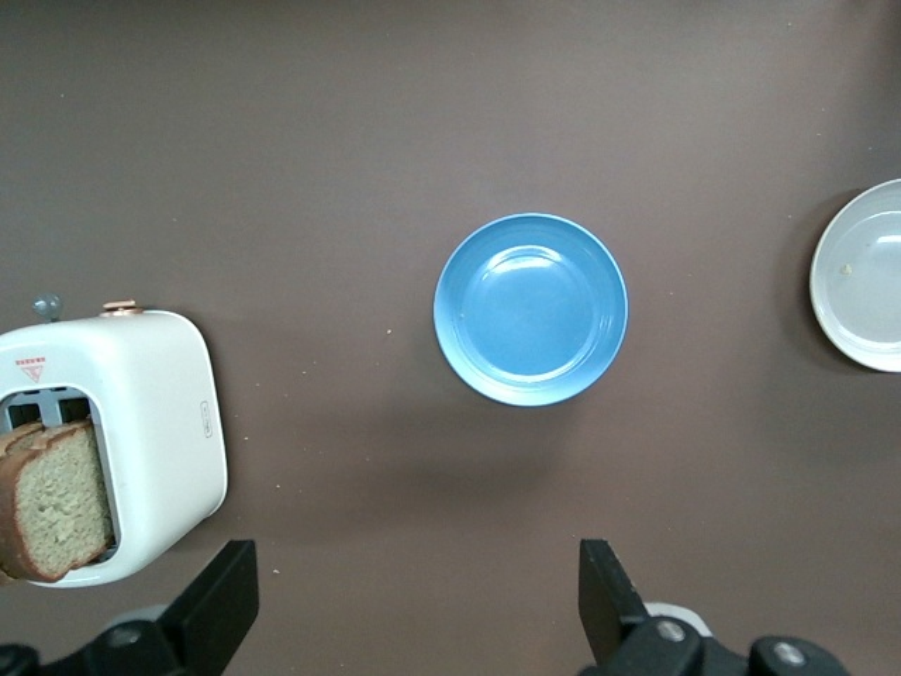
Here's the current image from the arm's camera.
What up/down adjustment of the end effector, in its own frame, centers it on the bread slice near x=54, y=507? The TCP, moving up or down in the gripper frame to center on the bread slice near x=54, y=507, needs to go 8.3 cm down.
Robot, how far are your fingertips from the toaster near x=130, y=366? From the end effector fingertips to the toaster near x=130, y=366 it is 39.2 cm.
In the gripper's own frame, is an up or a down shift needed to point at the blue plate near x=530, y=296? In the gripper's frame, pointing straight at the blue plate near x=530, y=296 requires the gripper to move up.
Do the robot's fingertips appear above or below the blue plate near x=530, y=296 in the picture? The robot's fingertips appear below the blue plate near x=530, y=296 in the picture.
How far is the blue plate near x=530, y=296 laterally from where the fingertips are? I need to move sideways to line up with the blue plate near x=530, y=296, and the move is 8.8 cm right.
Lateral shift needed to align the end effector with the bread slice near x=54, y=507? The off-center distance of the bread slice near x=54, y=507 from the gripper centerline is 29.4 cm left.
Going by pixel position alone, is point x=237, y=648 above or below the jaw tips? In the picture, point x=237, y=648 is below the jaw tips.
